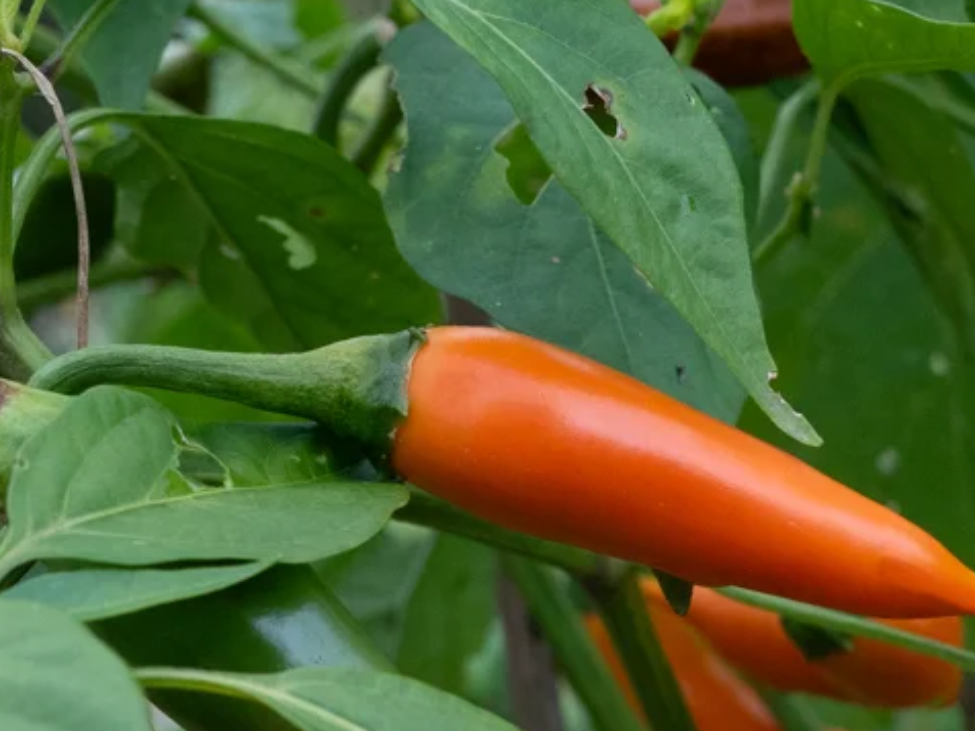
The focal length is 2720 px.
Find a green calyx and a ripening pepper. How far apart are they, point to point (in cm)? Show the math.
Green calyx: at (267, 379), depth: about 33.2 cm
Ripening pepper: at (584, 459), depth: about 32.3 cm
Offset in the image plane: about 4.0 cm
Depth offset = 33.2 - 32.3 = 0.9 cm
Distance = sqrt(offset in the image plane^2 + depth offset^2) = sqrt(4.0^2 + 0.9^2) = 4.1 cm
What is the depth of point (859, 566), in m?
0.326
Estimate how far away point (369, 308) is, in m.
0.418
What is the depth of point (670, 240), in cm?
31.7
